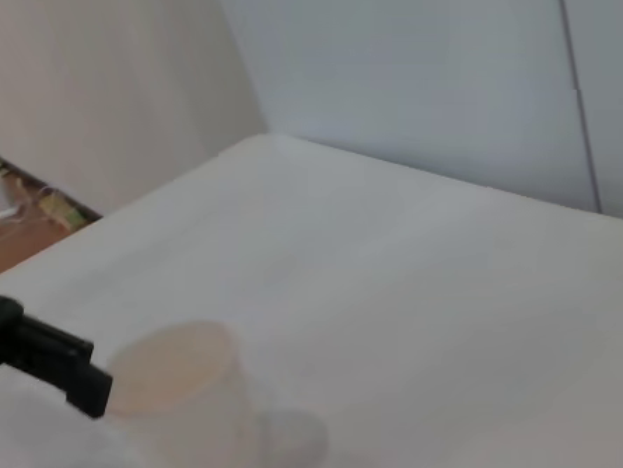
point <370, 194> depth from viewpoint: 26.1 inches
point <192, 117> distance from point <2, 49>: 33.5 inches
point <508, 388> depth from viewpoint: 16.8 inches
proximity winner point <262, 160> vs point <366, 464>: Point <366, 464>
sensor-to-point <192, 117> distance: 51.3 inches
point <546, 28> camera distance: 20.3 inches
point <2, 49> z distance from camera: 76.3 inches
